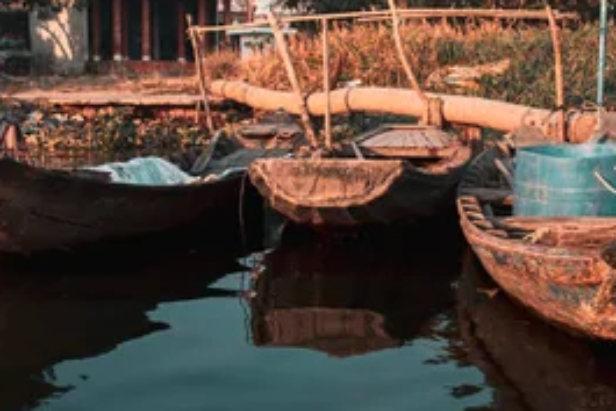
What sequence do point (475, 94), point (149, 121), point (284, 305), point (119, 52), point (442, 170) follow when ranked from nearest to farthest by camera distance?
point (284, 305) → point (442, 170) → point (475, 94) → point (149, 121) → point (119, 52)

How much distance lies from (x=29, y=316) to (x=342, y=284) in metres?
2.78

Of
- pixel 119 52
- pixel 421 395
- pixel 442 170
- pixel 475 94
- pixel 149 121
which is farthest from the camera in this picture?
pixel 119 52

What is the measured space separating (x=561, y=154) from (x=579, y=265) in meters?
2.29

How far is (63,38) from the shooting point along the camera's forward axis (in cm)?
2776

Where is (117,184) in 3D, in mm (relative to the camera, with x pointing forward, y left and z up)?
(9552, 1764, 192)

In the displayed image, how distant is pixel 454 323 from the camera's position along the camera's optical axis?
7.82 m

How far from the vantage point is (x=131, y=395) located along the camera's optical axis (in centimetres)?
623

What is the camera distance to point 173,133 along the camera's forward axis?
19.7 metres

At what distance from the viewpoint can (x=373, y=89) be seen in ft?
47.0

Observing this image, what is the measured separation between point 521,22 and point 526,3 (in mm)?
887

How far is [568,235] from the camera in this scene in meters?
6.87

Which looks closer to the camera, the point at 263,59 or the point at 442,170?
the point at 442,170

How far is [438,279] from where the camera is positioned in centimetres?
938

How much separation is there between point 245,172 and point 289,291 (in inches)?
109

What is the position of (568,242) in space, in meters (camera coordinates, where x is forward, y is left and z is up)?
(6.79, -1.83, -0.26)

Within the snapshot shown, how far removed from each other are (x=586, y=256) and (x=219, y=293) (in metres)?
4.08

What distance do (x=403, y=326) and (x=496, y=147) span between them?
4.77m

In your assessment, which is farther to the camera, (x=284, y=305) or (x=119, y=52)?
(x=119, y=52)

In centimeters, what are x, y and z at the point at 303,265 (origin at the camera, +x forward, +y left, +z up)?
(1019, 4, -62)

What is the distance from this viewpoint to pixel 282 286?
9.28 m

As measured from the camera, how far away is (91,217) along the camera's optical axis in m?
9.61

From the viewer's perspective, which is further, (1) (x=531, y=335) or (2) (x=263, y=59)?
(2) (x=263, y=59)
